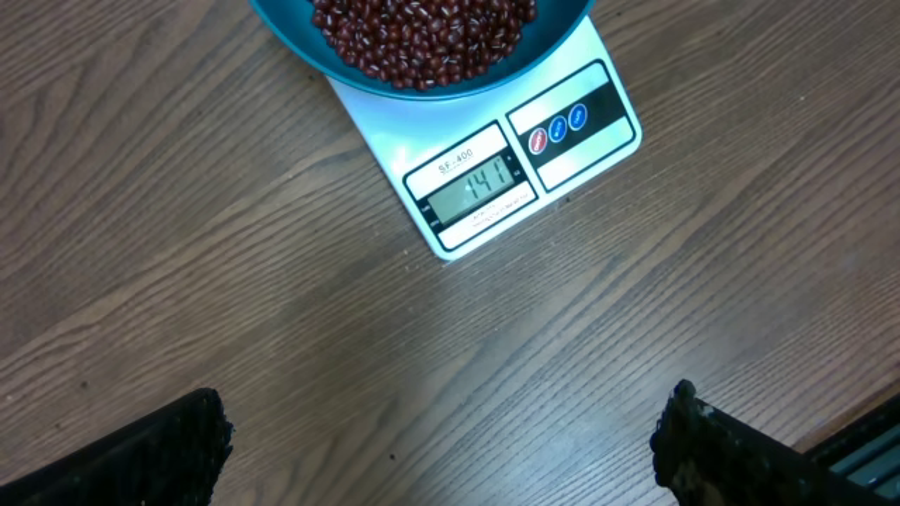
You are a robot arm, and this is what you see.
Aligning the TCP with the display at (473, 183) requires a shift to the right.
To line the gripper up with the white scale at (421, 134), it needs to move two centimetres to the left.
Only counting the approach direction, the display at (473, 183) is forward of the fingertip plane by twenty centimetres.
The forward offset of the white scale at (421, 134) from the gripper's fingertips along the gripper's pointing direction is twenty-one centimetres.
